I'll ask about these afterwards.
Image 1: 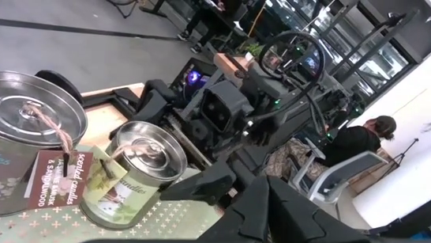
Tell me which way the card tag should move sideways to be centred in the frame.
Right.

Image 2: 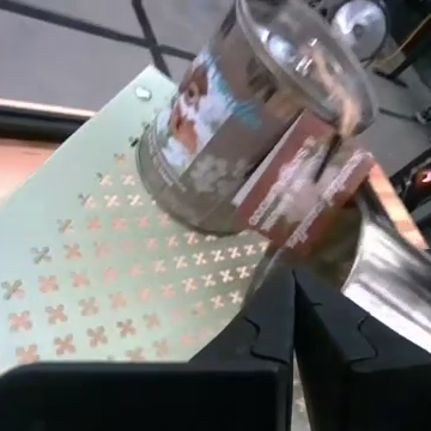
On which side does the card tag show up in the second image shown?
Right.

